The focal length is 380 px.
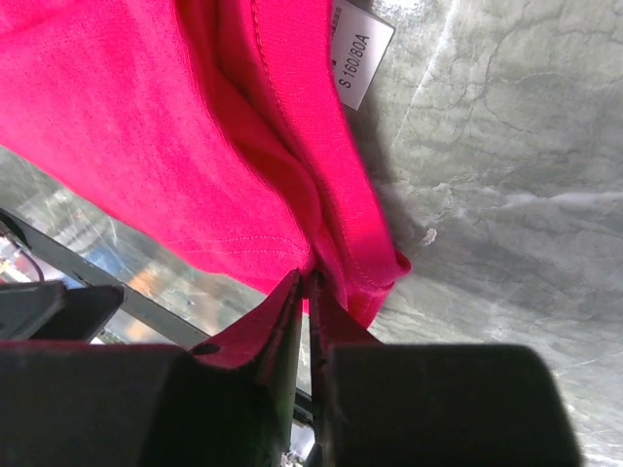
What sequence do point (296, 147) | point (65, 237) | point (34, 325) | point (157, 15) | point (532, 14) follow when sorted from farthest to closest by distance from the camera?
point (65, 237), point (34, 325), point (296, 147), point (157, 15), point (532, 14)

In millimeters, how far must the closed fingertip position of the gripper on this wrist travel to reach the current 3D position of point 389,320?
54

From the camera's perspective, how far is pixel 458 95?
0.286 ft

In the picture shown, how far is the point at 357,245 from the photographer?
0.13 meters

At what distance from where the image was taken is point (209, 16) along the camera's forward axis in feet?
0.30

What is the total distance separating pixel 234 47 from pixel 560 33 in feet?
0.23

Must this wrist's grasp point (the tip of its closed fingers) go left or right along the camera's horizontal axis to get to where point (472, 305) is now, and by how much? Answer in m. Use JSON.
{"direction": "right", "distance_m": 0.061}

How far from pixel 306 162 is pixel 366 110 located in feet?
0.08

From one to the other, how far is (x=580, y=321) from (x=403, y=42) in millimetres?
100

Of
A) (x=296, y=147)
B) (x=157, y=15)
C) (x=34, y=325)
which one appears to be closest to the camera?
(x=157, y=15)

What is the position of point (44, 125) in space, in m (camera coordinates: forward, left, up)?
(0.164, 0.119, 0.046)

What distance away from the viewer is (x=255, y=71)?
98mm

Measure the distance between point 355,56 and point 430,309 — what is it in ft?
0.34

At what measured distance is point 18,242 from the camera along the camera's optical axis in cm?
55.3

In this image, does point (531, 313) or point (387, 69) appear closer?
point (387, 69)

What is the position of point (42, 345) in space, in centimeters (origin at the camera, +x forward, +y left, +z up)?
(3.4, 2.5, -1.0)

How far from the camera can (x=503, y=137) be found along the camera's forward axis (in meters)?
0.09

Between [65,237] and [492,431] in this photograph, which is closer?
[492,431]

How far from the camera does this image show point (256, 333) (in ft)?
0.28

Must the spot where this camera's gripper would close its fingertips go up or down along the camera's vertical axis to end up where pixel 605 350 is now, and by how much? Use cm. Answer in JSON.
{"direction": "down", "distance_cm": 2.0}

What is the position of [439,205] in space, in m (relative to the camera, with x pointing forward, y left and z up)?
(0.113, -0.036, 0.008)

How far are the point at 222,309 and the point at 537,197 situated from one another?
0.26 m

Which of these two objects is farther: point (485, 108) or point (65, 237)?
point (65, 237)

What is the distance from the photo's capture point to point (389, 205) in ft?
0.41

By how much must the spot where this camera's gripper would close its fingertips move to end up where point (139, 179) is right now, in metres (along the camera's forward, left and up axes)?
(0.009, 0.069, 0.040)

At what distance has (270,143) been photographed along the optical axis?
0.11 m

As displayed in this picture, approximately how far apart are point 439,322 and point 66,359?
147mm
